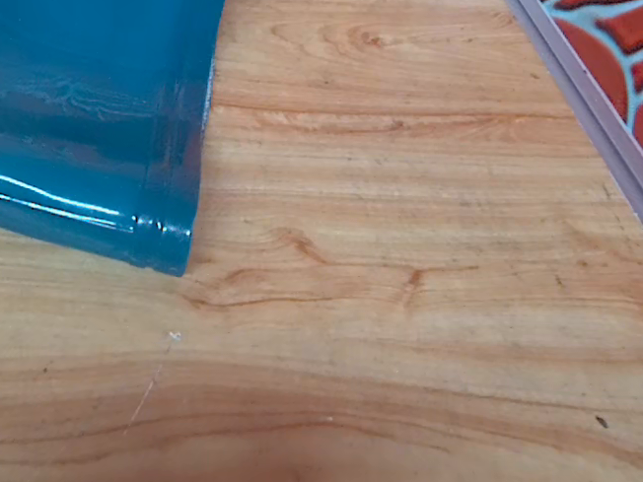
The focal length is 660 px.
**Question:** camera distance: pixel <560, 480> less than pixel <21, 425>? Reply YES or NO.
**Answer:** NO.

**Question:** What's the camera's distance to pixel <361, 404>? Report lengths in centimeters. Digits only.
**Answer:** 21.4

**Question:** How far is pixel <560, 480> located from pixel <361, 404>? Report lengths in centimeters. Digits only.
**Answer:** 6.0

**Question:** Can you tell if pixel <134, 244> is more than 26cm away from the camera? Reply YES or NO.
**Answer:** NO.

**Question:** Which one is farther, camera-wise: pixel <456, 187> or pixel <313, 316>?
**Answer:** pixel <456, 187>

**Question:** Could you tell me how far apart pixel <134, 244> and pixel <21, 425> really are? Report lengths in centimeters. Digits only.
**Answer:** 5.8

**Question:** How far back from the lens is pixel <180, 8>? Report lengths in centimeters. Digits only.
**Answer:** 27.0

